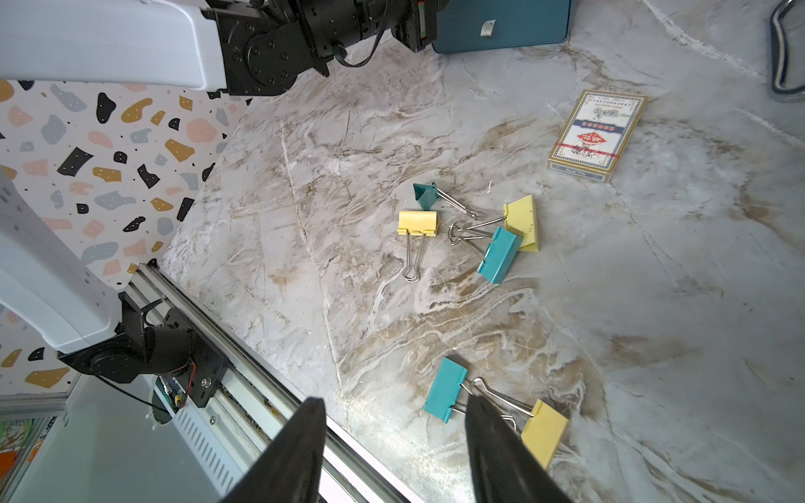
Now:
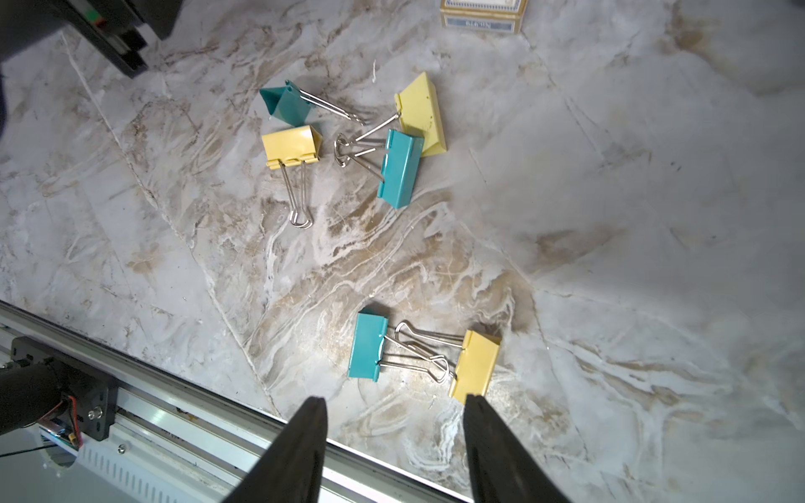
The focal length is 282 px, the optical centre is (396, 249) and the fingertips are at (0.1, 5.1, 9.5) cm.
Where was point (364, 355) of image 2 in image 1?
[439, 397]
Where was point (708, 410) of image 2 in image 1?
out of view
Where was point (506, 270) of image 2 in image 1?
[579, 358]
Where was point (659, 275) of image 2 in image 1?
[734, 401]
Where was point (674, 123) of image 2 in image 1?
[745, 272]
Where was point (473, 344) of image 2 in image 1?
[542, 414]
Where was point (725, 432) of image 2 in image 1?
out of view
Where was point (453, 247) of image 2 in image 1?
[534, 326]
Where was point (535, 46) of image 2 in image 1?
[620, 193]
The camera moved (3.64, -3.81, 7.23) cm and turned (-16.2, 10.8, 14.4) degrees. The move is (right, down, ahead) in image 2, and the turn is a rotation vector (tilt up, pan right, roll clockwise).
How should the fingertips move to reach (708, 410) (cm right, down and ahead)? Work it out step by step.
Same point in image 1: out of view, so can't triangulate
Estimated depth ≈ 17.8 cm
Right of the camera ≈ 19.8 cm
Down from the camera ≈ 9.5 cm
Offset = (right, down, depth) - fingertips = (19.8, 9.5, 17.8) - (0.1, 5.1, 9.5) = (19.7, 4.4, 8.3) cm
Between the fingers? no
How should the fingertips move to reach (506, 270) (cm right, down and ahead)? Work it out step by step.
Same point in image 1: (579, 358)
Lens distortion: small, but non-square pixels can throw off triangulation
Estimated depth ≈ 21.2 cm
Right of the camera = (x - centre x) · depth / focal length = (506 - 396) · 21.2 / 282 = 8.3 cm
Down from the camera = (y - centre y) · depth / focal length = (270 - 249) · 21.2 / 282 = 1.6 cm
Offset = (right, down, depth) - fingertips = (8.3, 1.6, 21.2) - (0.1, 5.1, 9.5) = (8.2, -3.5, 11.7) cm
Between the fingers? no
